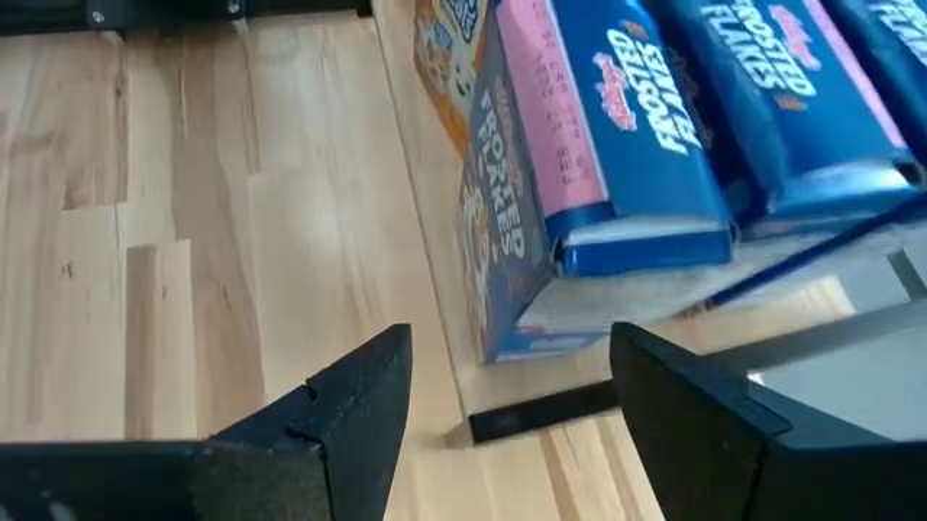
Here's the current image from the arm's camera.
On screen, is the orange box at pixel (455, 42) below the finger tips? no
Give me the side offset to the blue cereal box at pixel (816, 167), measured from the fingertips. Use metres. 0.060 metres to the right
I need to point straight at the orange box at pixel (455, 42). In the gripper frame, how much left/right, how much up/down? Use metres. 0.018 metres to the left / 0.072 metres up
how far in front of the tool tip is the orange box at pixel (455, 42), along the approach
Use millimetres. 114 millimetres
